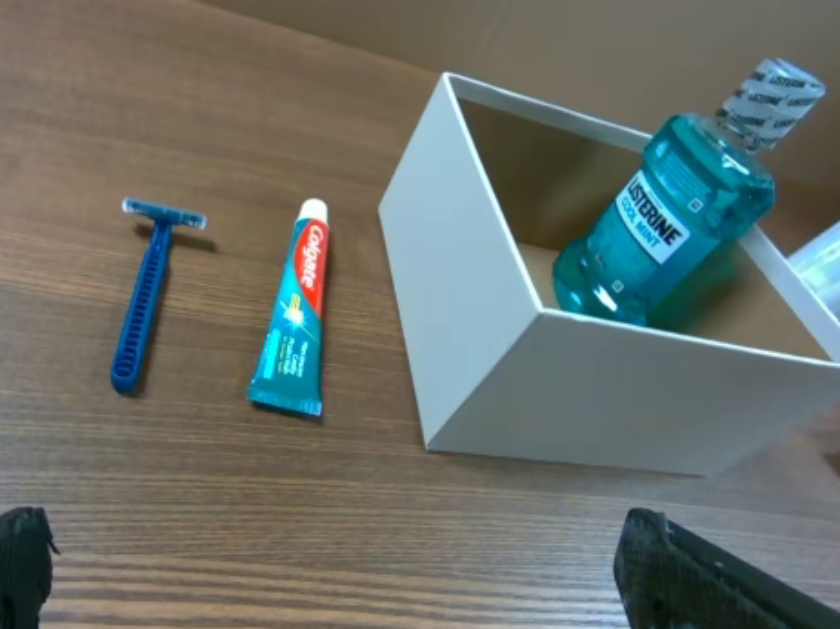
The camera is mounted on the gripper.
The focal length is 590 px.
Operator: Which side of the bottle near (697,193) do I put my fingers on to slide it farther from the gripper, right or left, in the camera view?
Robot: left
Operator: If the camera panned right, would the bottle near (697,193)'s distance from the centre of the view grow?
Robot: no
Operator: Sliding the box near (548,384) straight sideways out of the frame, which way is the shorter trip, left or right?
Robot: right
